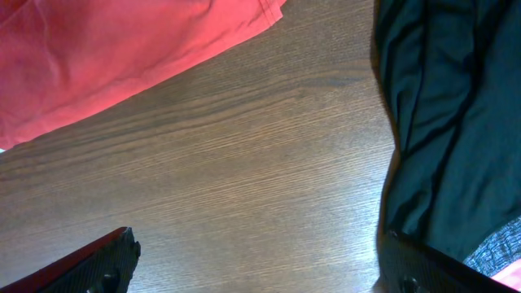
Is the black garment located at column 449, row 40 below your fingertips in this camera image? No
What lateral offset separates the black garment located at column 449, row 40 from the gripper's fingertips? Right: 0.171 m
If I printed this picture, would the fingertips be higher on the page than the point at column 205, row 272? Yes
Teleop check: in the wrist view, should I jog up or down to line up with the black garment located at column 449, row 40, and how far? Up: 0.060 m
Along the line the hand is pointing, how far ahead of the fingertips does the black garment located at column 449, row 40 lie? Around 0.182 m
